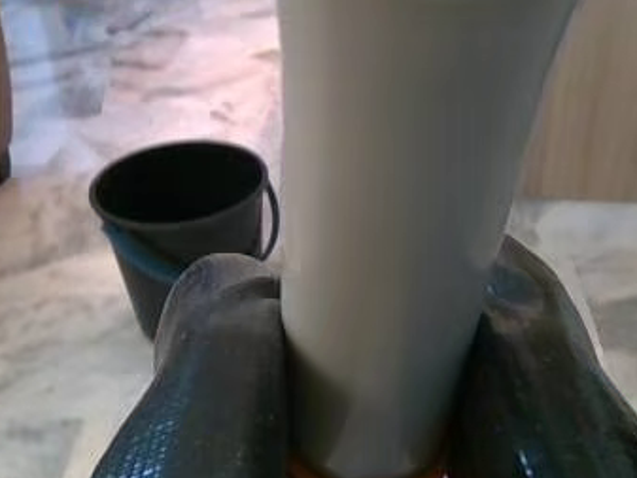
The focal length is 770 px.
Question: How far away does pixel (384,261) sit from the point where this was shot? No need to be exact.
Answer: 7 cm.

Question: Which lies at the greater depth: pixel (326,240) or pixel (218,269)?
Answer: Pixel (218,269).

Question: Range to pixel (392,397)? No need to be exact.
Answer: 8 cm.

Question: Tell me how far into the scene pixel (486,312) sits, measured from the camera. No need to be exact.
Answer: 8 cm.

Question: Work out how far pixel (490,303) is from the camera's viewpoint. No need to be exact.
Answer: 8 cm.

Question: In three-dimensional space, how far apart are pixel (392,397) and pixel (367,212)? No need to be exact.
Answer: 2 cm.

Question: Pixel (367,212) is less than 3 cm from camera, true? Yes or no?
Answer: No.

Question: How long would a straight line from pixel (486,312) to pixel (326,240) be? No need to be exact.
Answer: 2 cm.

